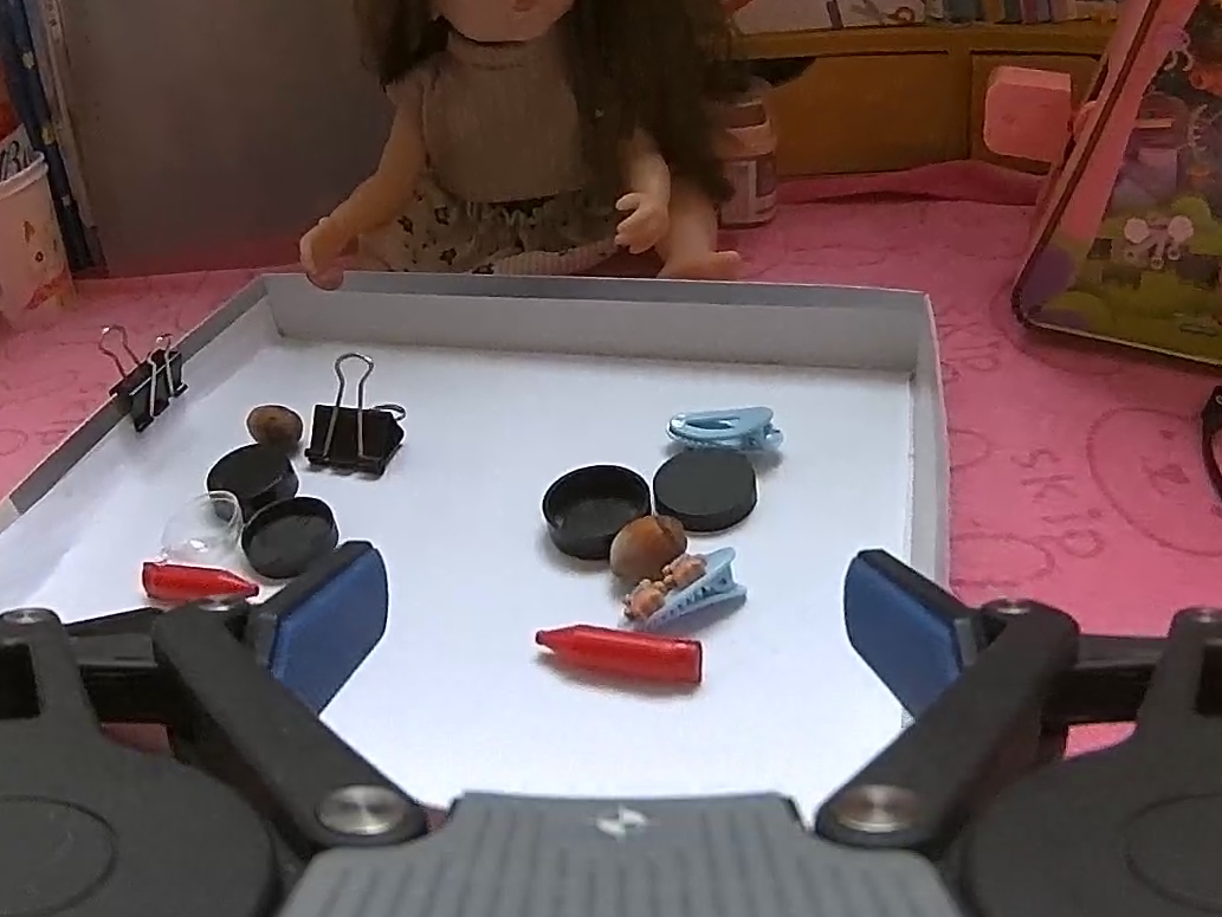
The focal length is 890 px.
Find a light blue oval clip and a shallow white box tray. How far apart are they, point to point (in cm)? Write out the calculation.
Light blue oval clip: pixel (723, 426), depth ≈ 29.8 cm
Shallow white box tray: pixel (518, 383), depth ≈ 35.1 cm
Offset in the image plane ≈ 7.7 cm
Depth offset = 35.1 - 29.8 = 5.3 cm
Distance = √(offset in the image plane² + depth offset²) = √(7.7² + 5.3²) = 9.3 cm
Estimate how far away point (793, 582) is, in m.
0.247
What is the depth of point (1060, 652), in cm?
7.9
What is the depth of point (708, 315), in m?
0.342
